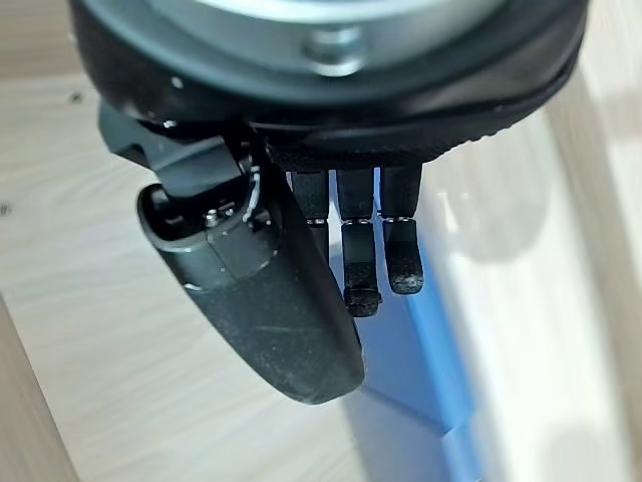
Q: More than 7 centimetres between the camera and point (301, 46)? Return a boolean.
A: false
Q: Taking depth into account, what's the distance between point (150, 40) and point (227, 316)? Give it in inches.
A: Roughly 2.0 inches.
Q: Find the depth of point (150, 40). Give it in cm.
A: It's roughly 4.2 centimetres from the lens.
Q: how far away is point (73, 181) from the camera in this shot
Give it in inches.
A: Close to 11.7 inches.
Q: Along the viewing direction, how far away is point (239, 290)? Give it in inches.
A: It's about 2.5 inches away.
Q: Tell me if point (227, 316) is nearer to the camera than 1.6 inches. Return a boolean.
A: false
